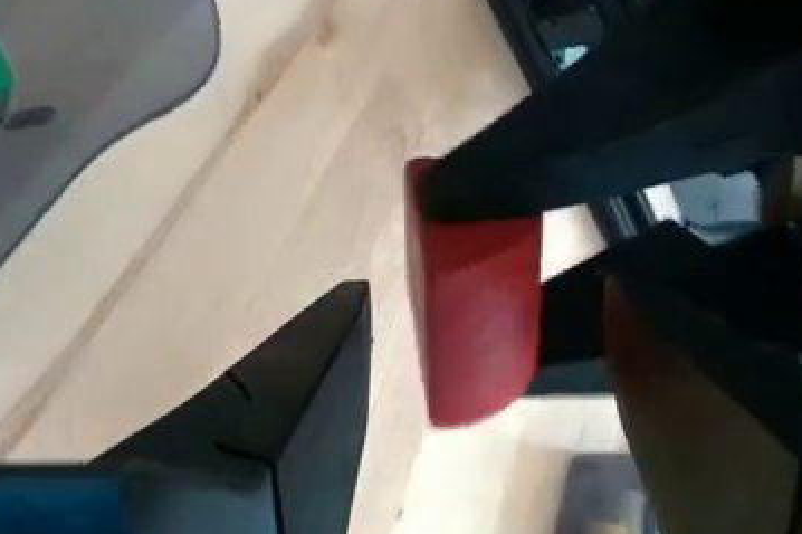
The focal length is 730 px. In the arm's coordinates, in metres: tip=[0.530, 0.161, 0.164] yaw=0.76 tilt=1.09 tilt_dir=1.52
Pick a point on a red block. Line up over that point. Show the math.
Red block: pixel (476, 262)
Where the gripper would land: (480, 303)
Gap right in the image ~ -0.004 m
Gap up in the image ~ 0.005 m
Image right, in the arm's axes = (cos(yaw), sin(yaw)) = (cos(0.76), sin(0.76)) = (0.725, 0.689)
Image up, in the arm's axes = (-sin(yaw), cos(yaw)) = (-0.689, 0.725)
Move = gap right * image right + gap up * image up = -0.004 * (0.725, 0.689) + 0.005 * (-0.689, 0.725) = (-0.006, 0.001) m
Goal = tip + move = (0.530, 0.161) + (-0.006, 0.001) = (0.524, 0.162) m
Distance to move = sqrt((-0.006)**2 + 0.001**2) = 0.006 m
Lined up to begin with (within 0.02 m)? 0.006 < 0.02, so yes
